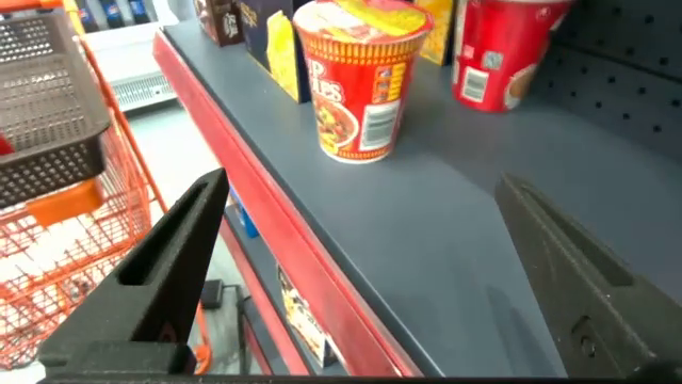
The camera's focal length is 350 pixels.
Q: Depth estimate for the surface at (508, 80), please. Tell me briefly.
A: About 0.332 meters from the camera.
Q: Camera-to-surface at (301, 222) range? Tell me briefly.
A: 0.258 meters from the camera.
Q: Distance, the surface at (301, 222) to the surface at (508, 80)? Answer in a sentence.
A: I get 0.241 meters.
